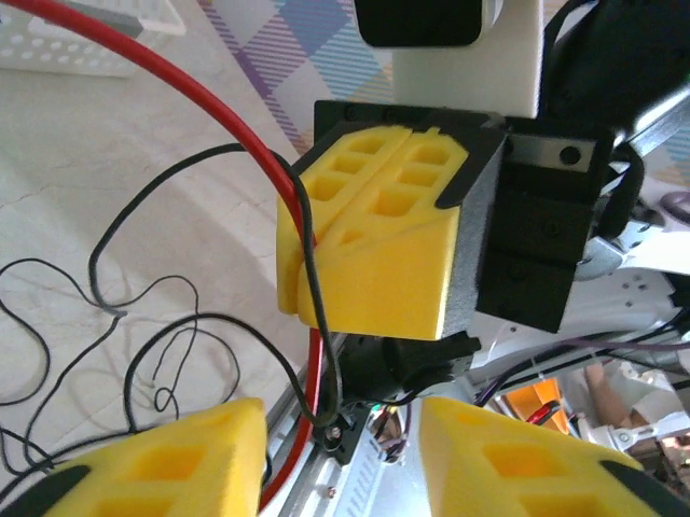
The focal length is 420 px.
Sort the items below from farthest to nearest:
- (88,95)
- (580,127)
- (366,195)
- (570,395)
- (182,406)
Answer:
(570,395) > (88,95) > (182,406) > (580,127) > (366,195)

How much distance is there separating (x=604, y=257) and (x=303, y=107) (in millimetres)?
591

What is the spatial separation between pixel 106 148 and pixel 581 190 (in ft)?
1.221

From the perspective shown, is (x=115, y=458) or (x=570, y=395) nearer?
(x=115, y=458)

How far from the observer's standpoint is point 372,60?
0.660 meters

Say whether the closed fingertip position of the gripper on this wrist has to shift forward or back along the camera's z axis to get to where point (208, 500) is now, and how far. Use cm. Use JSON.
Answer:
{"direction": "back", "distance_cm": 3.5}

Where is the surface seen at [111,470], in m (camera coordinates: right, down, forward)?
(-0.034, 0.031, 0.063)

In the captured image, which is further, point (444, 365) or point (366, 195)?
point (444, 365)

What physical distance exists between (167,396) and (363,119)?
0.251 m

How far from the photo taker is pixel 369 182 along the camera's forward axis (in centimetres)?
10.6

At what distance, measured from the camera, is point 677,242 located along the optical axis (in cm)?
27.7

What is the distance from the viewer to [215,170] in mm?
475

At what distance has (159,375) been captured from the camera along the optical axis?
1.004 ft

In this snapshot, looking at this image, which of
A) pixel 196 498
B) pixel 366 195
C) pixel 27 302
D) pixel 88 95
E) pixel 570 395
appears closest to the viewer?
pixel 196 498

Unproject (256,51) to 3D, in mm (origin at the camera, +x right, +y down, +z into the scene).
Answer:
(-140, -354, 712)

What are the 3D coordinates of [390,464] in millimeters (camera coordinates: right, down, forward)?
(58, 230, 473)

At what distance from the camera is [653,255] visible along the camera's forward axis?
27.8cm

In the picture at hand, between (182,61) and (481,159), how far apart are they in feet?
1.730

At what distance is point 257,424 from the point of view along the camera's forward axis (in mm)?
85

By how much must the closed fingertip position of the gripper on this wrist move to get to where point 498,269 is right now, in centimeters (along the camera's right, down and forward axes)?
(5.3, -3.2, 4.9)

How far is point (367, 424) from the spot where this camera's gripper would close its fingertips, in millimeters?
410

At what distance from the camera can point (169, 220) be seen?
38.6cm

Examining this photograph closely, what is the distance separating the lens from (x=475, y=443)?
0.227 ft

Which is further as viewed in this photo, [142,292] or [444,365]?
[444,365]

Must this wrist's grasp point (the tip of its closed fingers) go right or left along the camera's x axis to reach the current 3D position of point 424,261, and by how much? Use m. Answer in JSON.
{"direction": "right", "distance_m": 0.018}

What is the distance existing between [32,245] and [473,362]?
36.5 cm

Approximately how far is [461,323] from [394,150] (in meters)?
0.051
